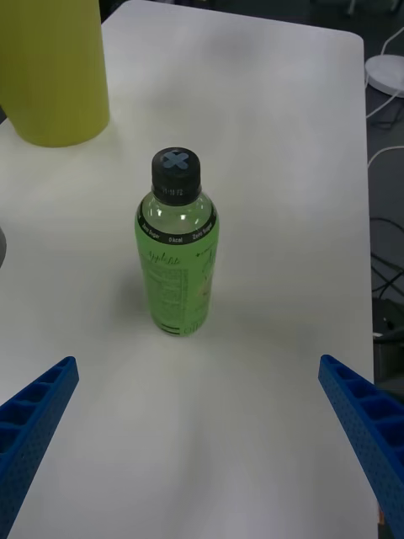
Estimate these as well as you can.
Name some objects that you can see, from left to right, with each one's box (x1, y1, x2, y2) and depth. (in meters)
1. green plastic bottle: [135, 147, 219, 335], 0.219 m
2. white round device: [365, 55, 404, 98], 2.120 m

